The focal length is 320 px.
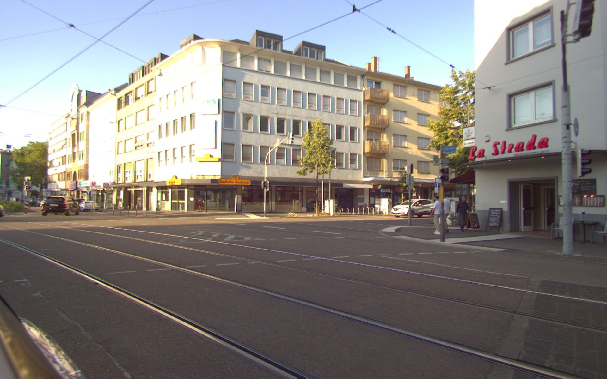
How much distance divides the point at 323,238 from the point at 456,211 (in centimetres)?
751

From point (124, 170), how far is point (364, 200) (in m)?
32.9

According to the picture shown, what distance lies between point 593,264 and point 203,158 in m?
28.3

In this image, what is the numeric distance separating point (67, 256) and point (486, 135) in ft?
57.5

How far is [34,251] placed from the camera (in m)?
8.74

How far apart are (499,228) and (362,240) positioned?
25.1 ft

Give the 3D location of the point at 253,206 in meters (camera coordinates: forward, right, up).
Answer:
(31.72, -4.57, -1.74)

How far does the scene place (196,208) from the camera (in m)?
36.5

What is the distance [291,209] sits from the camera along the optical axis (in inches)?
1313

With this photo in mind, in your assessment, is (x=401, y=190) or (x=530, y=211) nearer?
(x=530, y=211)

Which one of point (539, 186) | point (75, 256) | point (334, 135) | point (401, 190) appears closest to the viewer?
point (75, 256)

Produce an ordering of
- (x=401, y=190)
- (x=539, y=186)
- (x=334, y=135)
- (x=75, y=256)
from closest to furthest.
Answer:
(x=75, y=256), (x=539, y=186), (x=334, y=135), (x=401, y=190)

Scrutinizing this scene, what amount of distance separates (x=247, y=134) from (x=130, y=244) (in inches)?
892

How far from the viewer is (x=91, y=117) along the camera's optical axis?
5481cm

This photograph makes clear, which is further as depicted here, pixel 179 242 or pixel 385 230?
pixel 385 230

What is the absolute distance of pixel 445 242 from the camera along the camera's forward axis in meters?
12.0

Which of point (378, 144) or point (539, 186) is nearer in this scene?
point (539, 186)

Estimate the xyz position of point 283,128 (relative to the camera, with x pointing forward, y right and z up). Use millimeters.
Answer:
(33427, -1591, 6218)

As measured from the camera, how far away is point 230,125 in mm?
35632

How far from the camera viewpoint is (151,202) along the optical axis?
38.1 meters

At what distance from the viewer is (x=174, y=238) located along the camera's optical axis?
11.9 meters

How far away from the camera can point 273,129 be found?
3271cm

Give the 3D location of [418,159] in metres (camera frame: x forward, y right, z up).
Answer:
(40.76, 15.45, 3.64)
